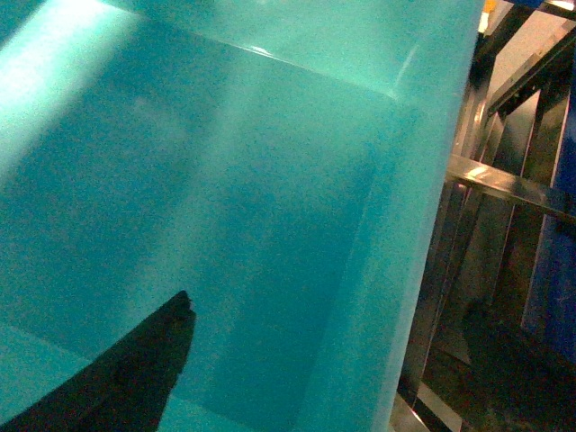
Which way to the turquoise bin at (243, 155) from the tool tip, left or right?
Left.
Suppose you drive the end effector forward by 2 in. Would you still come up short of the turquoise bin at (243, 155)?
Yes.
